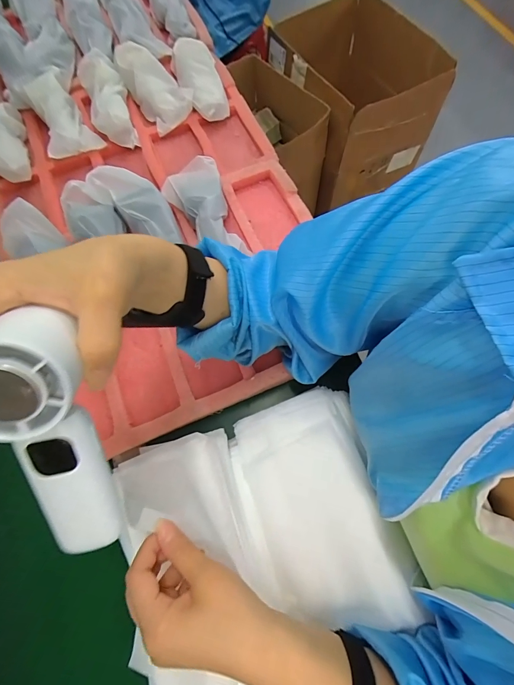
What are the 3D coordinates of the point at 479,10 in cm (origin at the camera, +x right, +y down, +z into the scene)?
(117.0, -174.7, 173.3)

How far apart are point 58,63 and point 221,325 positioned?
63.6 centimetres

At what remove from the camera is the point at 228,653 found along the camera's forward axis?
0.723ft

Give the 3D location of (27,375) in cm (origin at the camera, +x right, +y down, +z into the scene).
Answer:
(-10.4, 1.5, 14.9)

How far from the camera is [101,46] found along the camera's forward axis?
23.34 inches

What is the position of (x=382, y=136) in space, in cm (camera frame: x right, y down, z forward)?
(38.7, -63.6, 101.8)

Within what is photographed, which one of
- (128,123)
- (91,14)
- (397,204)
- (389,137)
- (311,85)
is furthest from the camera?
(389,137)

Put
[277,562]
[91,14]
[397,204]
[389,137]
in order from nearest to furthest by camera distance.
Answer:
[397,204] → [277,562] → [91,14] → [389,137]

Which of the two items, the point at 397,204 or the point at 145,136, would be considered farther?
the point at 145,136

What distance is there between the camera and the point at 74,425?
0.186 metres

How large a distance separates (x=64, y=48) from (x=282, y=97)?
650 millimetres

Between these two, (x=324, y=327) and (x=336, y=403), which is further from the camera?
(x=336, y=403)

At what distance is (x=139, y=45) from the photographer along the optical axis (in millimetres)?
558

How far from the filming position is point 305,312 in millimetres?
273

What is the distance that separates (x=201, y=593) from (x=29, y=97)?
29.43 inches

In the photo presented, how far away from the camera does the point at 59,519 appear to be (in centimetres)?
19.7

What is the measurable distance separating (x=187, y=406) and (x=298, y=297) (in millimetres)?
208

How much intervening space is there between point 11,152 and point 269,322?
0.522 m

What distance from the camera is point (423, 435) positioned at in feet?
0.763

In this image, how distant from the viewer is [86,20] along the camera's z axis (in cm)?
58.6

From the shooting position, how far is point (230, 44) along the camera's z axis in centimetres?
104.4

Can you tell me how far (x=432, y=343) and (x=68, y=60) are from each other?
775 millimetres

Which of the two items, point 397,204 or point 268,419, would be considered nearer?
point 397,204
